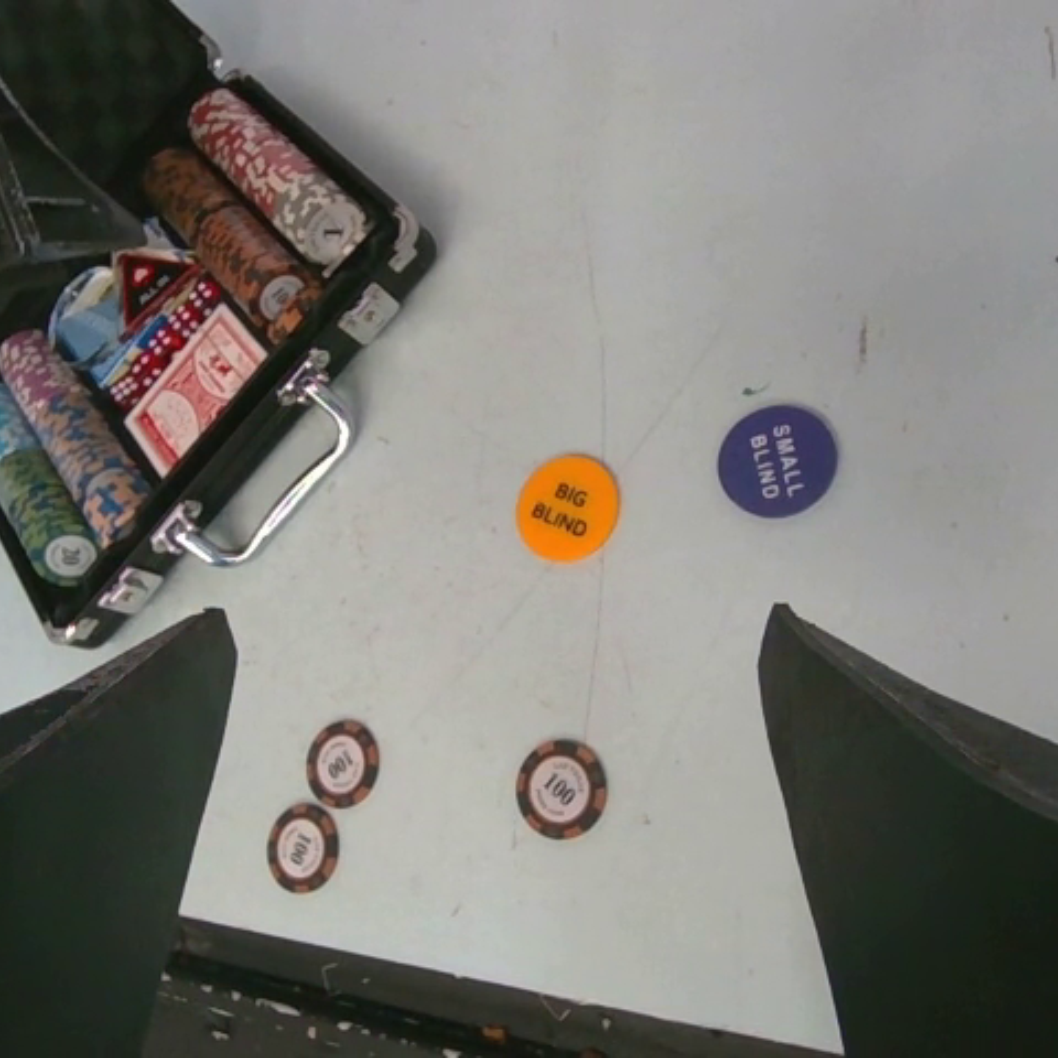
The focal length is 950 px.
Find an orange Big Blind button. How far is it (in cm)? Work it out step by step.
Position in the image: (567, 497)
Edge pixels: (567, 457), (567, 560)
Apparent span = 560 − 457 = 103 px
Actual span ≈ 4.8 cm
Depth = focal length × actual span ÷ apparent span = 950 × 4.8 ÷ 103 = 44.3 cm
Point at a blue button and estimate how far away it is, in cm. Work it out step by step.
Position in the image: (776, 463)
Edge pixels: (719, 461), (836, 461)
Apparent span = 836 − 719 = 117 px
Actual span ≈ 4.7 cm
Depth = focal length × actual span ÷ apparent span = 950 × 4.7 ÷ 117 = 38.2 cm
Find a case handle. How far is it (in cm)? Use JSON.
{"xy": [309, 386], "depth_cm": 48.3}
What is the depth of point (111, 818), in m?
0.102
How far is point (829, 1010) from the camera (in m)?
0.331
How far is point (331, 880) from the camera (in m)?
0.435
